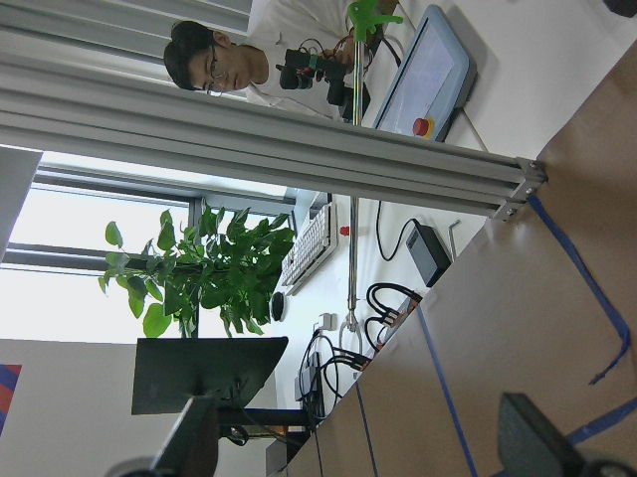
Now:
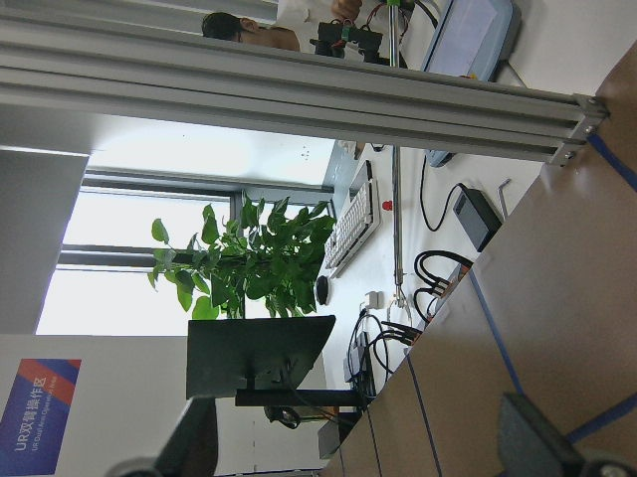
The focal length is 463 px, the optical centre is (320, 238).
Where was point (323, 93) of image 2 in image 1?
[285, 147]
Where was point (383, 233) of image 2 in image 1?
[340, 256]
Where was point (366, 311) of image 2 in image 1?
[319, 332]
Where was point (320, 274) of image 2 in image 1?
[277, 290]
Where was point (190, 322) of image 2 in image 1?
[141, 339]
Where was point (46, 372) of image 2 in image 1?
out of view
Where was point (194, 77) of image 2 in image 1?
[160, 124]
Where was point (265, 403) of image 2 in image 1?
hidden
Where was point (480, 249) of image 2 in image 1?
[429, 285]
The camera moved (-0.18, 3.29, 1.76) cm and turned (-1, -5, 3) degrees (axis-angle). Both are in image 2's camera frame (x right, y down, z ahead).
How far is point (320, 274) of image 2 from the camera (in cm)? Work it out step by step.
Same point in image 1: (277, 290)
Lens distortion: small
Corrected for the turn = (277, 290) rotated by (1, 5, -3) degrees = (320, 283)
Disparity in y = 283 - 274 = 9 px, too small to triangulate
Depth by eye ≈ 171.2 cm
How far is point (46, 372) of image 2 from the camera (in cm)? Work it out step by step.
Same point in image 1: out of view, so can't triangulate
Depth by eye ≈ 246.0 cm
